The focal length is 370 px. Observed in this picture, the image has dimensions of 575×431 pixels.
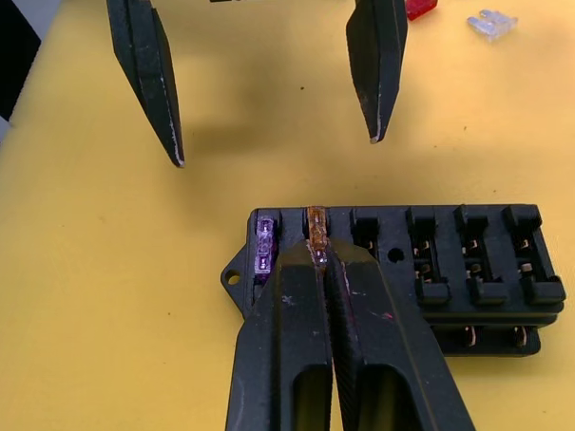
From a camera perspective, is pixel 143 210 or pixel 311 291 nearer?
pixel 311 291

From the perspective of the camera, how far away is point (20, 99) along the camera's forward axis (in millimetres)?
187

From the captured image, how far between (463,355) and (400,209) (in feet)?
0.16

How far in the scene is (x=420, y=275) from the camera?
0.11 metres

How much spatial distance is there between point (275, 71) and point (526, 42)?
0.13m

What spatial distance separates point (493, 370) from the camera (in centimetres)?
12.0

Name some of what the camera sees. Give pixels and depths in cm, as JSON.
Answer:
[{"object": "orange fuse", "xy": [315, 228], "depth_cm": 10.8}]

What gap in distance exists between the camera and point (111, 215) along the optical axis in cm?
14.8

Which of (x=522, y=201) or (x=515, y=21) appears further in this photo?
(x=515, y=21)

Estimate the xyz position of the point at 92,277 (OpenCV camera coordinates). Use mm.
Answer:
(-73, 23, 137)

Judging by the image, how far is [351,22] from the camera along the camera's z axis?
0.14 m

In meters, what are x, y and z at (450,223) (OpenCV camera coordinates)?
(0.051, 0.003, 0.118)

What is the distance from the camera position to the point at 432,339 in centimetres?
6.3

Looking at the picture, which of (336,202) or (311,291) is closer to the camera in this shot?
(311,291)

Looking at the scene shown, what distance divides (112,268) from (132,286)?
1.1 cm

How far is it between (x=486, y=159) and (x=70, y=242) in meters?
0.17

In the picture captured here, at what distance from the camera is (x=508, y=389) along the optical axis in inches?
4.59

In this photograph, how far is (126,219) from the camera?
148 millimetres
